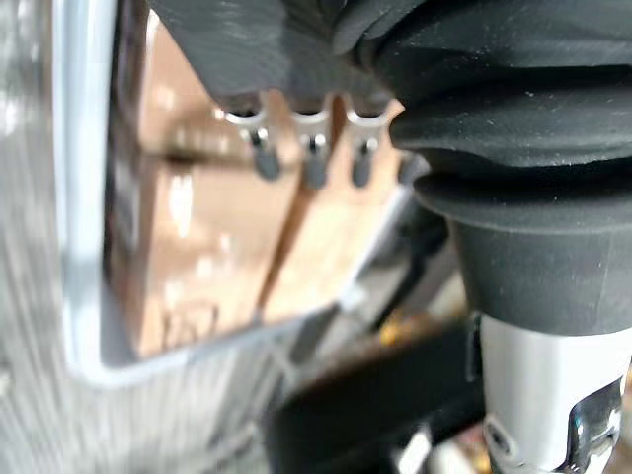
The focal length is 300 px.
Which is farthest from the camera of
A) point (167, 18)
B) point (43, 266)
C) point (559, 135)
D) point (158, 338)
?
point (43, 266)

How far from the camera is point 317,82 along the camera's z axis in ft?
0.31

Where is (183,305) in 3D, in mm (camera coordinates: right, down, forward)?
(-167, 71, 346)

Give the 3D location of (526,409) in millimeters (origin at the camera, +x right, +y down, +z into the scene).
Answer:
(54, 45, 81)

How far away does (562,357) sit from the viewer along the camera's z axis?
0.236 ft

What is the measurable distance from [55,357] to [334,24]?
122.8cm

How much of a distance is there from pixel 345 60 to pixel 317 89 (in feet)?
0.06

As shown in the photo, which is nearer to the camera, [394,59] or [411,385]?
[394,59]

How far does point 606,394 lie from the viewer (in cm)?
7.5

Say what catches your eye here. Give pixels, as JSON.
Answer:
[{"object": "bin", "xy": [84, 197]}]

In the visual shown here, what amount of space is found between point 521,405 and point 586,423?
1.5cm

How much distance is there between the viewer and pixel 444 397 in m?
0.17

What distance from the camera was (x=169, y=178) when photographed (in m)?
0.23

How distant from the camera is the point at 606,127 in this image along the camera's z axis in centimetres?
4.5

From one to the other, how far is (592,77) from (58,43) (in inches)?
9.19

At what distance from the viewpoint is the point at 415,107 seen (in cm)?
6.3

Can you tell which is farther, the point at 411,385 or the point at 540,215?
the point at 411,385

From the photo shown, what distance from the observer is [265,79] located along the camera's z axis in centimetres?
9.2
